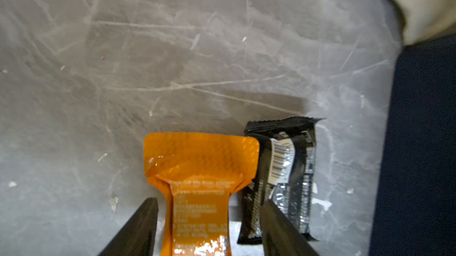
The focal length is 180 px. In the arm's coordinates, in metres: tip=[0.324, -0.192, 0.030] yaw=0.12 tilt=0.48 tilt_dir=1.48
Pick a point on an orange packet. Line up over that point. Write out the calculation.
Orange packet: pixel (200, 168)
Going straight down, the gripper lands at: (204, 202)
Offset right in the image ≈ -0.002 m
Offset up in the image ≈ 0.017 m
Image right, in the arm's axes = (cos(yaw), sin(yaw)) = (cos(0.12), sin(0.12)) = (0.993, 0.120)
Image up, in the arm's axes = (-sin(yaw), cos(yaw)) = (-0.120, 0.993)
Move = offset right × image right + offset up × image up = -0.002 × (0.993, 0.120) + 0.017 × (-0.120, 0.993) = (-0.004, 0.017) m
Goal = tip + move = (0.324, -0.192) + (-0.004, 0.017) = (0.320, -0.175) m
Distance to move = √((-0.004)² + 0.017²) = 0.017 m
Lined up to begin with (within 0.02 m)? 0.017 < 0.02, so yes
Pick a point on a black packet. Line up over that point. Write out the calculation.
Black packet: pixel (282, 182)
Going straight down, the gripper lands at: (204, 202)
Offset right in the image ≈ 0.047 m
Offset up in the image ≈ 0.009 m
Image right, in the arm's axes = (cos(yaw), sin(yaw)) = (cos(0.12), sin(0.12)) = (0.993, 0.120)
Image up, in the arm's axes = (-sin(yaw), cos(yaw)) = (-0.120, 0.993)
Move = offset right × image right + offset up × image up = 0.047 × (0.993, 0.120) + 0.009 × (-0.120, 0.993) = (0.046, 0.015) m
Goal = tip + move = (0.324, -0.192) + (0.046, 0.015) = (0.370, -0.177) m
Distance to move = √(0.046² + 0.015²) = 0.048 m
Lined up to begin with (within 0.02 m)? 0.048 ≥ 0.02, so no
